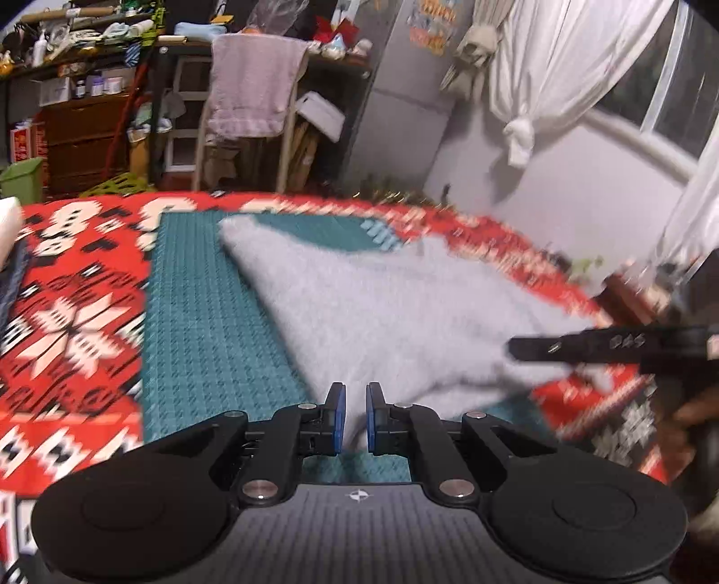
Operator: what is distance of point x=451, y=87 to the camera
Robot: around 1.344 meters
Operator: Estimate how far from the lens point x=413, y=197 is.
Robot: around 1.668 meters
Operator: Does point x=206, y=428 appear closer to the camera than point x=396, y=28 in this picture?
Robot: yes
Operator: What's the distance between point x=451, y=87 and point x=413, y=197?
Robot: around 0.636 meters
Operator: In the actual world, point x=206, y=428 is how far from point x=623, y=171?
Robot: around 1.459 meters
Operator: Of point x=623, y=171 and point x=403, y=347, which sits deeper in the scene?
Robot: point x=623, y=171
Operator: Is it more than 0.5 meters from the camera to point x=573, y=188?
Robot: yes
